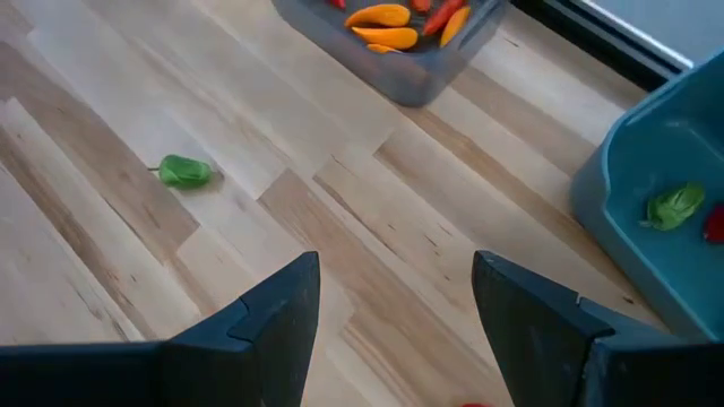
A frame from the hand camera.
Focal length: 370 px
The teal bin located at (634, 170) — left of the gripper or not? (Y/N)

N

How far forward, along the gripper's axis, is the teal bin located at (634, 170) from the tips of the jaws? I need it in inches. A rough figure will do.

About 7 inches

